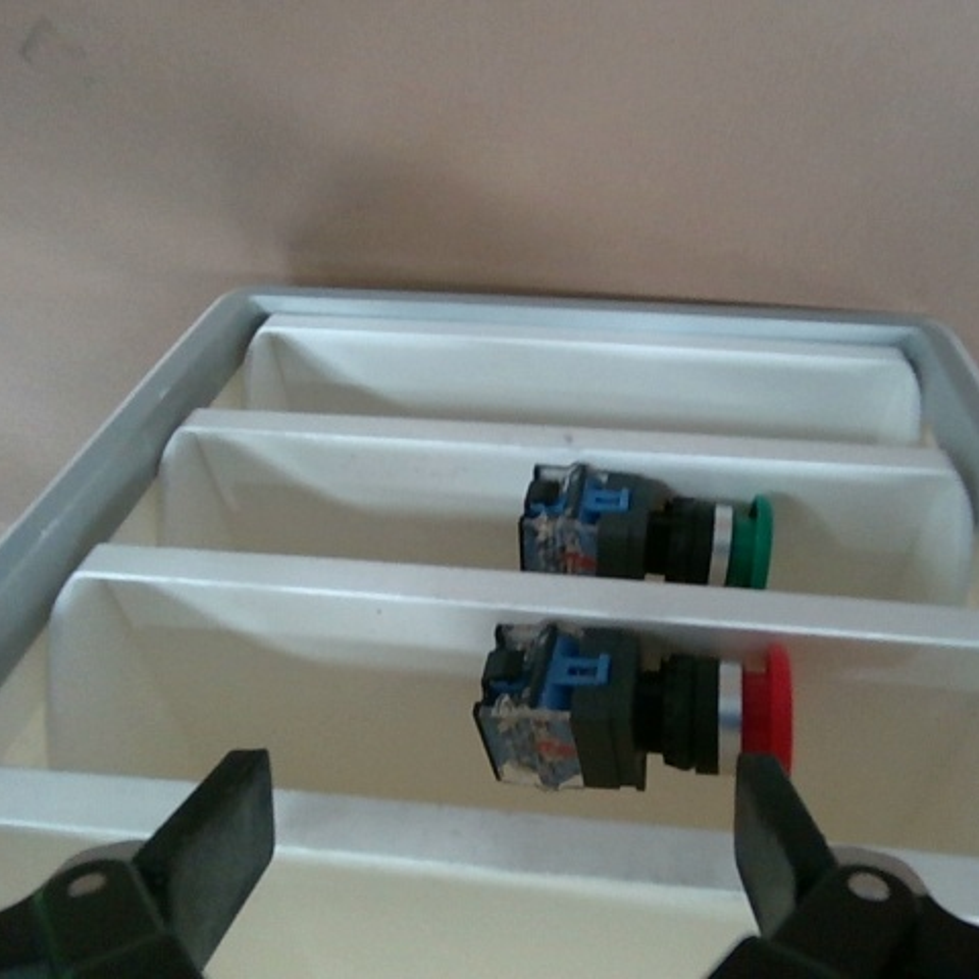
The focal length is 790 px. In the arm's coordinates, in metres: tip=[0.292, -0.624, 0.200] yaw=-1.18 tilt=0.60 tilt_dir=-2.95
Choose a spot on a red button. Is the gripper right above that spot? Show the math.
Red button: pixel (631, 704)
Spot straight below the gripper: (503, 797)
Error right in the image ≈ 0.026 m
Error up in the image ≈ -0.008 m (measured parallel to the ground, though from here the point appears above the landing spot)
Image right, in the arm's axes = (cos(yaw), sin(yaw)) = (cos(-1.18), sin(-1.18)) = (0.381, -0.925)
Image up, in the arm's axes = (-sin(yaw), cos(yaw)) = (0.925, 0.381)
Move = error right * image right + error up * image up = 0.026 * (0.381, -0.925) + (-0.008) * (0.925, 0.381) = (0.003, -0.027) m
Goal = tip + move = (0.292, -0.624) + (0.003, -0.027) = (0.295, -0.651) m
Distance to move = sqrt(0.003^2 + (-0.027)^2) = 0.027 m
Lined up (within 0.02 m)? 0.027 >= 0.02, so no
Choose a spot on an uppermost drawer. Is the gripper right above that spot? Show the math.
Uppermost drawer: pixel (508, 865)
Spot straight below the gripper: (503, 797)
Error right in the image ≈ 0.004 m
Error up in the image ≈ -0.002 m
Image right, in the arm's axes = (cos(yaw), sin(yaw)) = (cos(-1.18), sin(-1.18)) = (0.381, -0.925)
Image up, in the arm's axes = (-sin(yaw), cos(yaw)) = (0.925, 0.381)
Move = error right * image right + error up * image up = 0.004 * (0.381, -0.925) + (-0.002) * (0.925, 0.381) = (0.000, -0.004) m
Goal = tip + move = (0.292, -0.624) + (0.000, -0.004) = (0.292, -0.628) m
Distance to move = sqrt(0.000^2 + (-0.004)^2) = 0.004 m
Lined up (within 0.02 m)? 0.004 < 0.02, so yes
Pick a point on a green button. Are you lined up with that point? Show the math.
Green button: pixel (639, 535)
Spot straight below the gripper: (503, 797)
Error right in the image ≈ 0.024 m
Error up in the image ≈ -0.009 m (measured parallel to the ground, though from here the point appears above the landing spot)
Image right, in the arm's axes = (cos(yaw), sin(yaw)) = (cos(-1.18), sin(-1.18)) = (0.381, -0.925)
Image up, in the arm's axes = (-sin(yaw), cos(yaw)) = (0.925, 0.381)
Move = error right * image right + error up * image up = 0.024 * (0.381, -0.925) + (-0.009) * (0.925, 0.381) = (0.001, -0.026) m
Goal = tip + move = (0.292, -0.624) + (0.001, -0.026) = (0.293, -0.650) m
Distance to move = sqrt(0.001^2 + (-0.026)^2) = 0.026 m
Lined up (within 0.02 m)? 0.026 >= 0.02, so no
